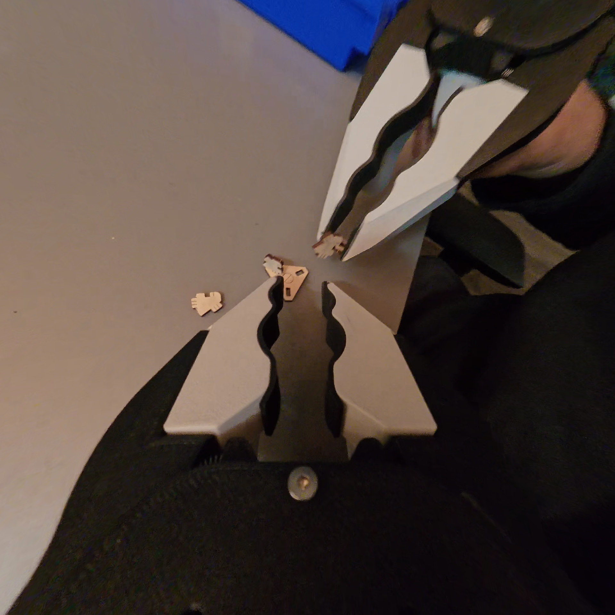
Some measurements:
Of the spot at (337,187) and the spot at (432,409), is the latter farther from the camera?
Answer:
no
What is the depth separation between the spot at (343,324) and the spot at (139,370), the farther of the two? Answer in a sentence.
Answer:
The distance from the camera to the spot at (139,370) minus the distance to the spot at (343,324) comes out to 3.4 cm.
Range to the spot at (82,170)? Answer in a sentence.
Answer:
The spot at (82,170) appears at a camera distance of 16.1 cm.
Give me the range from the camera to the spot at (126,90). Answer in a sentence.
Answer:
Along the camera's viewing axis, the spot at (126,90) is 19.2 cm out.
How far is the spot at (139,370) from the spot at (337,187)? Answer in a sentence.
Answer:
The real-world distance between the spot at (139,370) and the spot at (337,187) is approximately 14.2 cm.
